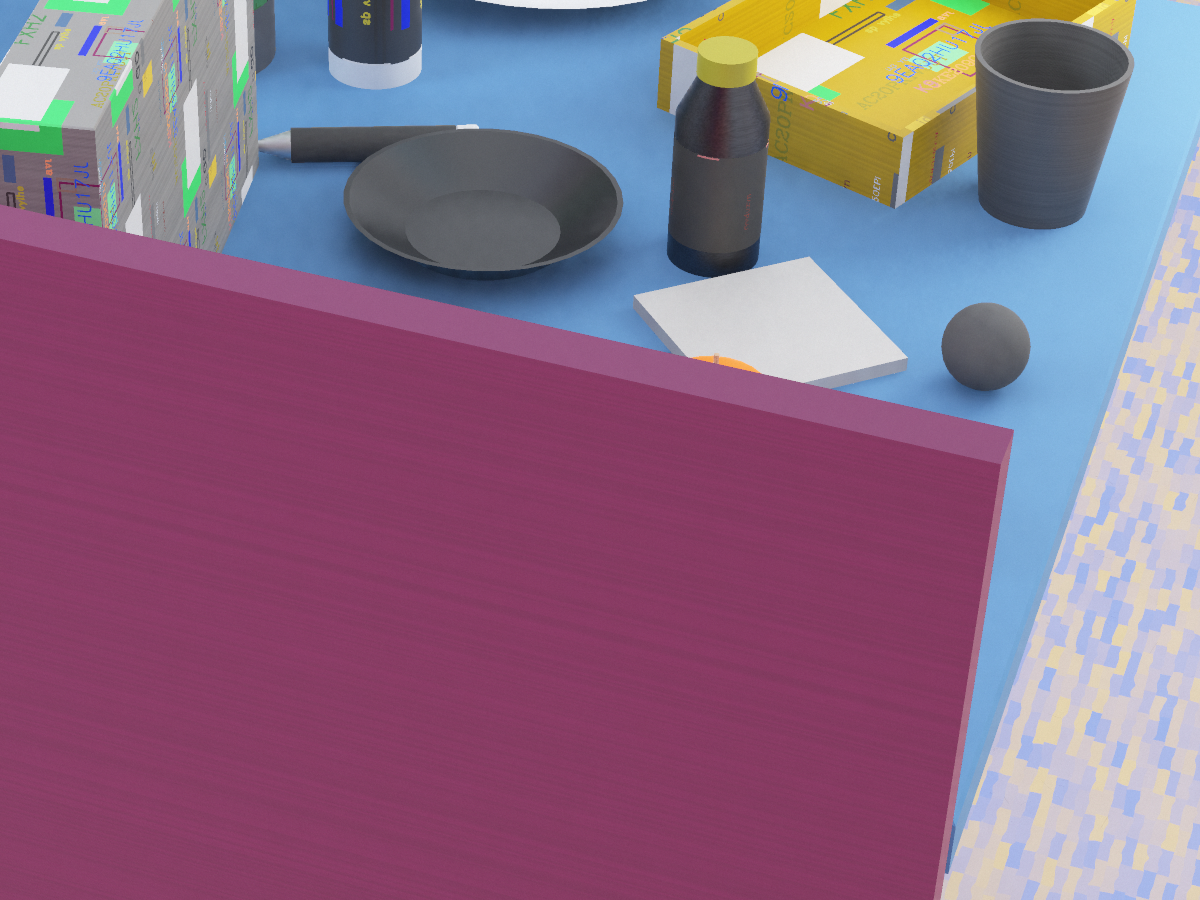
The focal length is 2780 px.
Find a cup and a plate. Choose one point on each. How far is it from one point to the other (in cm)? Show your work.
Cup: at (1043, 127), depth ≈ 143.2 cm
Plate: at (483, 201), depth ≈ 147.0 cm
Offset in the image plane ≈ 29.2 cm
Depth offset = 147.0 - 143.2 = 3.8 cm
Straight-line distance = √(offset in the image plane² + depth offset²) = √(29.2² + 3.8²) = 29.4 cm
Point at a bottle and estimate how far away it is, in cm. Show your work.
Location: (719, 163)
Opposite edges: (710, 277), (729, 36)
Size in pixels = √((729 - 710)² + (277 - 36)²) = 242 px
Real size ≈ 12.5 cm
Distance from the camera = focal length · real size / size in pixels = 2780 · 12.5 / 242 = 143.6 cm
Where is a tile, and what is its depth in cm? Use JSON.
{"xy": [774, 325], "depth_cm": 137.7}
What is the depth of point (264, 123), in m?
1.536
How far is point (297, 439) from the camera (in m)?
0.950
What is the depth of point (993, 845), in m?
2.009
